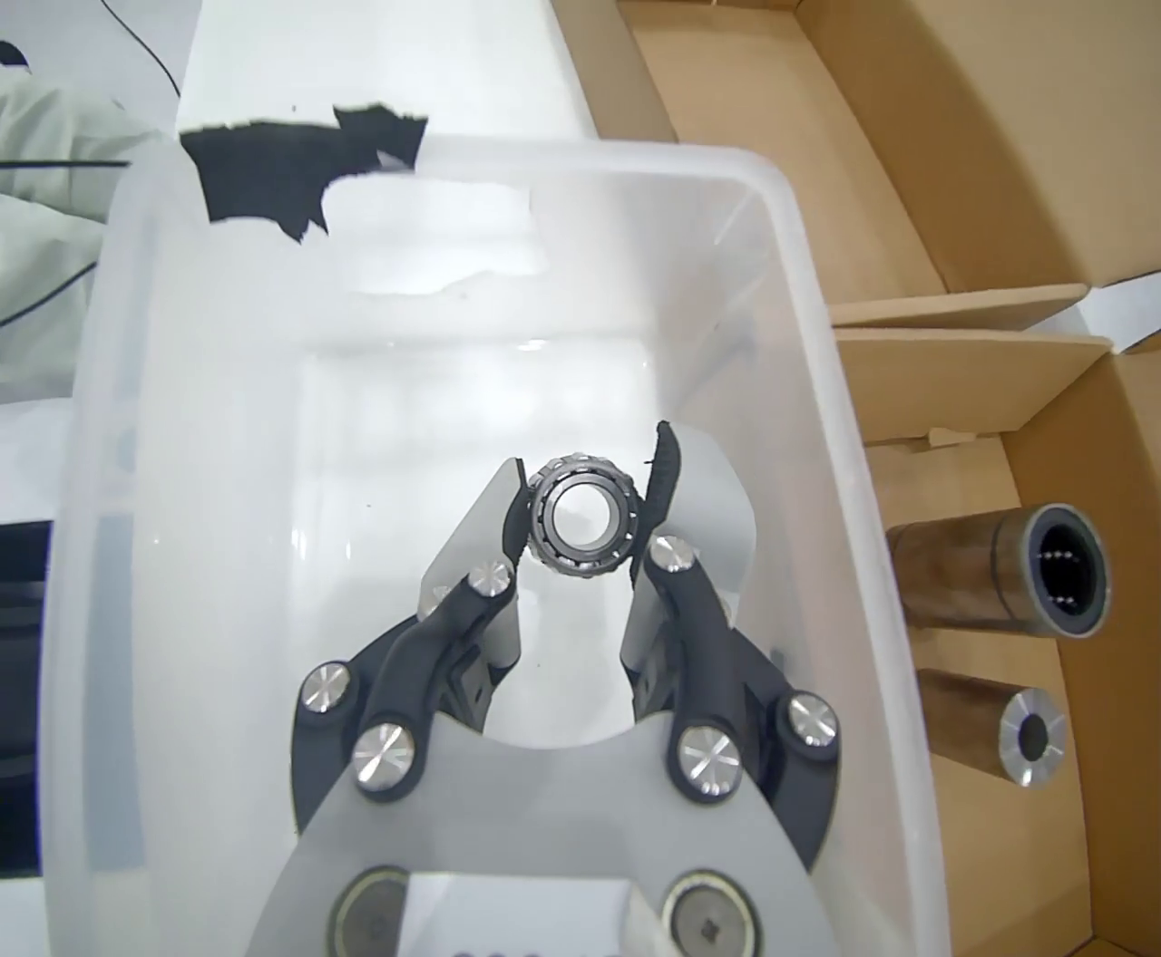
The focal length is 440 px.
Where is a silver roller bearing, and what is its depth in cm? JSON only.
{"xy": [570, 473], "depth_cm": 12.1}
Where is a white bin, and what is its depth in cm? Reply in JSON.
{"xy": [292, 420], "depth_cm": 19.2}
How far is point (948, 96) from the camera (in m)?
0.23
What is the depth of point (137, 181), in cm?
10.8
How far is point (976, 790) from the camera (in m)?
0.18
